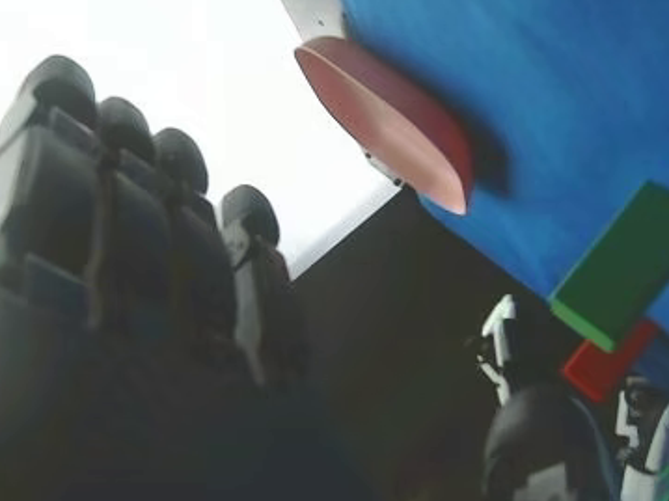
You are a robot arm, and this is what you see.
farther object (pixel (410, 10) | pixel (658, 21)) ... pixel (410, 10)
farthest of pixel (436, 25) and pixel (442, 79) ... pixel (442, 79)
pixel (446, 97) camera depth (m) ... 0.300
